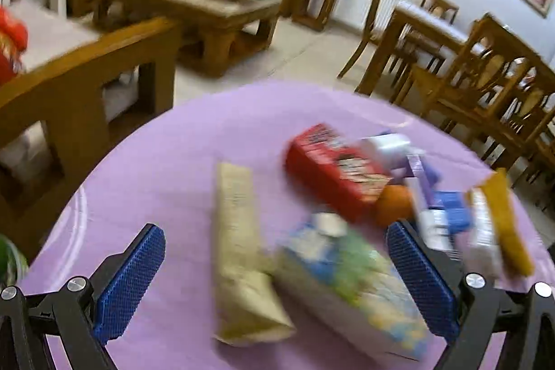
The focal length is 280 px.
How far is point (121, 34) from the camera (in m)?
0.699
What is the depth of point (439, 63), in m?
2.401
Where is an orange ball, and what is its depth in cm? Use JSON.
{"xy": [393, 205], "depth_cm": 21.5}
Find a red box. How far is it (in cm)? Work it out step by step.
Position in the image: (333, 168)
Edges: (295, 138), (374, 202)
Span in pixels = √((374 - 295)² + (202 - 138)²) = 102 px
True span ≈ 8.5 cm
Depth = focal length · true span / span in pixels = 280 · 8.5 / 102 = 23.3 cm
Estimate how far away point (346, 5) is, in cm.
307.9
